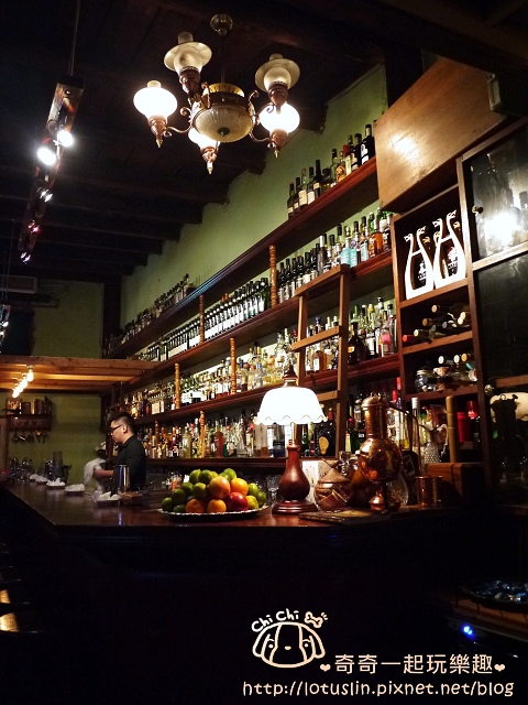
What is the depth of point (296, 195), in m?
3.69
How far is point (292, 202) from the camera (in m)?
4.08
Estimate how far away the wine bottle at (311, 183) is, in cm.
358.3
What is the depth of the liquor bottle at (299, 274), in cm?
395.7
